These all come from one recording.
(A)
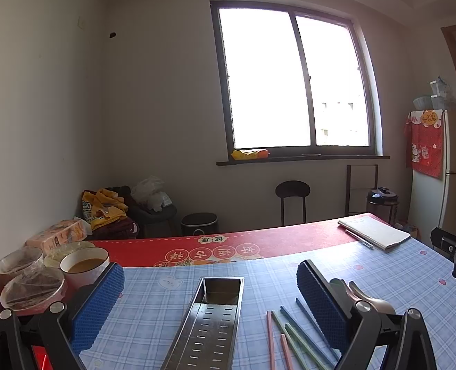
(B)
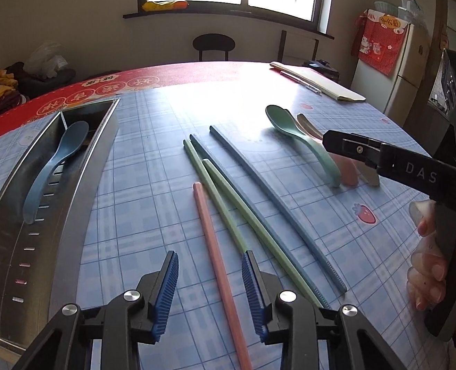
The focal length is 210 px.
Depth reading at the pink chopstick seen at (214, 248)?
14.1 centimeters
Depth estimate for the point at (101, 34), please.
79.6 centimeters
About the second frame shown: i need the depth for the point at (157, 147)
22.5 centimeters
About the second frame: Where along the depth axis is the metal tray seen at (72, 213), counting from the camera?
11.2 centimeters
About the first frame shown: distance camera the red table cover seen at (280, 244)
64.3 centimeters
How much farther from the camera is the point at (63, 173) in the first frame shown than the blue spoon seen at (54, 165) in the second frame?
65.9 centimeters
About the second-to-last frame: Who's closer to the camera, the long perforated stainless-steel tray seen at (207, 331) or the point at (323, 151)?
the long perforated stainless-steel tray seen at (207, 331)
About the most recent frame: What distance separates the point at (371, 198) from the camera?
20.5 centimeters
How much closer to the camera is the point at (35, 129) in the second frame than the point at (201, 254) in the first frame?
36.9 centimeters
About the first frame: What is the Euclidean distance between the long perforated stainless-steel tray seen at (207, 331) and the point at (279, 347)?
13.3 centimeters
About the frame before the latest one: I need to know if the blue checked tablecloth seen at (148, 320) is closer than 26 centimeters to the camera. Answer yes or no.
no
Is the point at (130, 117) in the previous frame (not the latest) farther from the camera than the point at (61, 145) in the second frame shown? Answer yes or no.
yes
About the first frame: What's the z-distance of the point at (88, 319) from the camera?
6.0 centimeters
